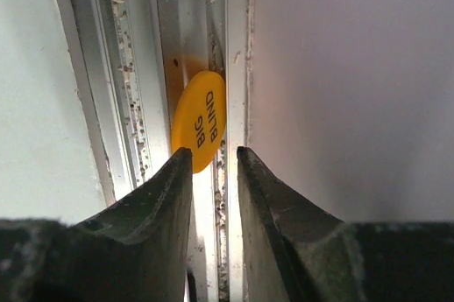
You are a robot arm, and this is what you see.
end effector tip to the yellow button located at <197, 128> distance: 0.8 inches
